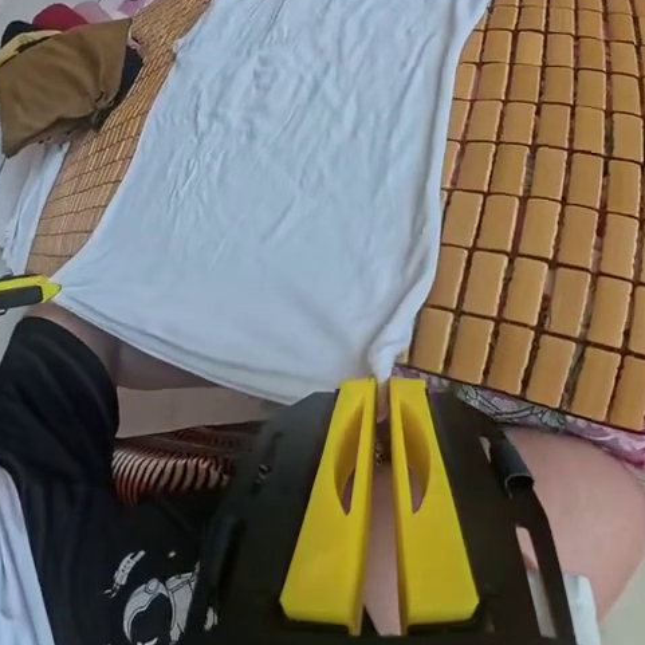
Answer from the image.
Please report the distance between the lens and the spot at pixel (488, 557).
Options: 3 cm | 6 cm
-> 6 cm
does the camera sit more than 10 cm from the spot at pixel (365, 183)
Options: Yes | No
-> Yes
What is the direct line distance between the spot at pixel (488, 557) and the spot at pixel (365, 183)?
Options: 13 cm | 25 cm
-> 25 cm
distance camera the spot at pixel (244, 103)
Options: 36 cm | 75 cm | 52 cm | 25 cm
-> 36 cm
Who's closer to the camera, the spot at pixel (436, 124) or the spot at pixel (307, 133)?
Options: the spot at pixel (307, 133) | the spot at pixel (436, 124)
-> the spot at pixel (436, 124)
